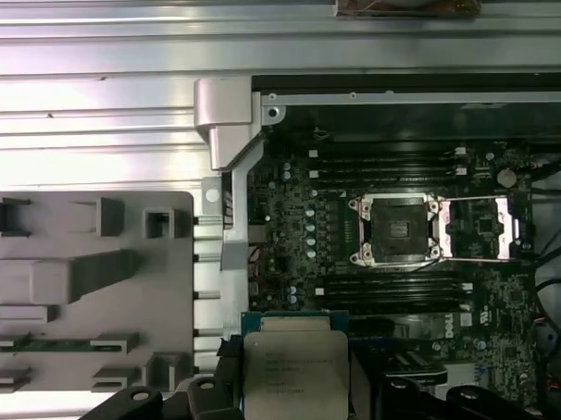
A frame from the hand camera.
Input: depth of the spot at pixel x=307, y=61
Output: About 40.0 cm.
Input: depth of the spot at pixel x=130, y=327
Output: About 37.6 cm.
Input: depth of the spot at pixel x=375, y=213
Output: About 37.5 cm.
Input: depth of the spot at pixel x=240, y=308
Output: About 22.0 cm.
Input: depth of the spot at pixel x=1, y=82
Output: About 38.6 cm.
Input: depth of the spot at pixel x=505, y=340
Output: About 37.9 cm.
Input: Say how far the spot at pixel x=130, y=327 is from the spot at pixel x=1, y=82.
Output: About 29.6 cm.
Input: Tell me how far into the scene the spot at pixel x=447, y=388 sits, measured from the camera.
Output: 36.6 cm, roughly.
